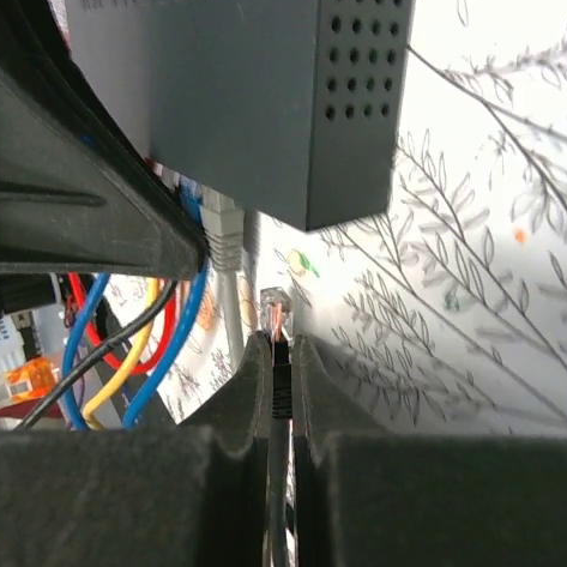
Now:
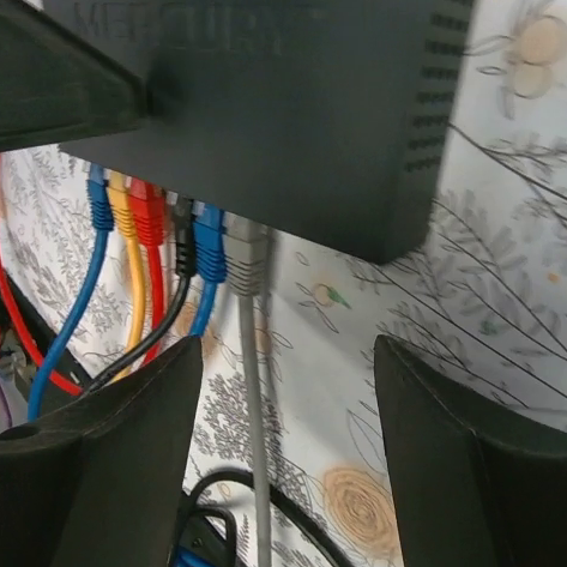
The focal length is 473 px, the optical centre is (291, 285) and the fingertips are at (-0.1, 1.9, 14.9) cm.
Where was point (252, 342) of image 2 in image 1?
[232, 312]
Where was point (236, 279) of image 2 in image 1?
[213, 253]
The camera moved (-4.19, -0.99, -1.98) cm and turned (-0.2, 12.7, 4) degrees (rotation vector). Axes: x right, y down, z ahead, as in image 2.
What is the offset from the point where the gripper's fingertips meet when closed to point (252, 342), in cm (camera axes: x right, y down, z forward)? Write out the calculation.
In image 1: (232, 312)
Lens distortion: small
Corrected for the turn = (232, 312) rotated by (0.2, -12.7, -4) degrees = (123, 320)
Parallax in x = 123 - 252 = -129 px
Pixels from centre = 123 - 291 = -168 px
Depth = (focal length * move right - pixels from centre * move ahead) / parallax = (473 * (-4.19) - (-168) * (-1.98)) / (-129) = (-1981.87 - 332.64) / (-129) = -2314.51 / (-129) = 17.9 cm
Right of the camera = (x - centre x) * depth / focal length = (252 - 291) * 17.9 / 473 = -1.5 cm
Down from the camera = (y - centre y) * depth / focal length = (342 - 285) * 17.9 / 473 = 2.2 cm
From the fingertips = (right, down, depth) - fingertips = (-1.5, 2.2, 17.9) - (-0.1, 1.9, 14.9) = (-1.4, 0.3, 3.0) cm
Is that point where the fingertips would close? no
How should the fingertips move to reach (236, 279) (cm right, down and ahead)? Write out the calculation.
In image 1: (213, 253)
Lens distortion: small
Corrected for the turn = (213, 253) rotated by (0.2, -12.7, -4) degrees = (97, 259)
Parallax in x = 97 - 236 = -139 px
Pixels from centre = 97 - 291 = -194 px
Depth = (focal length * move right - pixels from centre * move ahead) / parallax = (473 * (-4.19) - (-194) * (-1.98)) / (-139) = (-1981.87 - 384.12) / (-139) = -2365.99 / (-139) = 17.0 cm
Right of the camera = (x - centre x) * depth / focal length = (236 - 291) * 17.0 / 473 = -2.0 cm
Down from the camera = (y - centre y) * depth / focal length = (279 - 285) * 17.0 / 473 = -0.2 cm
From the fingertips = (right, down, depth) - fingertips = (-2.0, -0.2, 17.0) - (-0.1, 1.9, 14.9) = (-1.9, -2.1, 2.1) cm
Is that point where the fingertips would close? no
